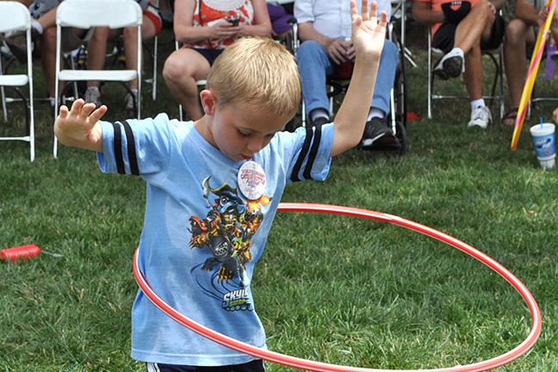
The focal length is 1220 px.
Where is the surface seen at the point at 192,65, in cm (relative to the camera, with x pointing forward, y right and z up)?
(923, -65, 91)

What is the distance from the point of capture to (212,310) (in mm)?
3242

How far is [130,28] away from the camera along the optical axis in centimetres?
1208

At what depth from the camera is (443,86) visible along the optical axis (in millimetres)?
14953

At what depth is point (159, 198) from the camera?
3.17 meters

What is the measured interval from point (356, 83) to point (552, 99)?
9.13 metres

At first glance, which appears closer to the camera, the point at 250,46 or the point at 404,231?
the point at 250,46

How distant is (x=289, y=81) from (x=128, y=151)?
1.40 ft

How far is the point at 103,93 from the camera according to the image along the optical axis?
1430cm

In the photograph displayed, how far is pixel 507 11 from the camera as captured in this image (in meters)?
16.3

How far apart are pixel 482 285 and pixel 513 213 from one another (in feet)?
4.90

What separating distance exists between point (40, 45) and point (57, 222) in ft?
17.0

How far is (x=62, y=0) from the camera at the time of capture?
39.4ft

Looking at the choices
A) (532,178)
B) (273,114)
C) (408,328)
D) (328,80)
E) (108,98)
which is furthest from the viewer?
(108,98)

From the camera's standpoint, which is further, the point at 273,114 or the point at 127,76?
the point at 127,76

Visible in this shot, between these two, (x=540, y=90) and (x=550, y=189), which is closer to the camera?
(x=550, y=189)

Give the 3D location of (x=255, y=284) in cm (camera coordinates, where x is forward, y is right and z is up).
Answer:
(533, -10, -43)

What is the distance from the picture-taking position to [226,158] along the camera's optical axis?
3.17m

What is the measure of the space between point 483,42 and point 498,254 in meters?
6.03

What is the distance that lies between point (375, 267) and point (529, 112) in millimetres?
6616

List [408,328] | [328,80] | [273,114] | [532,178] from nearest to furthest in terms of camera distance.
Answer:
[273,114], [408,328], [532,178], [328,80]

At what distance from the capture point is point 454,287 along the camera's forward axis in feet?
17.1

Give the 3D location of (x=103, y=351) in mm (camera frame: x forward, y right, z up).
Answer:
(4418, -633, -599)
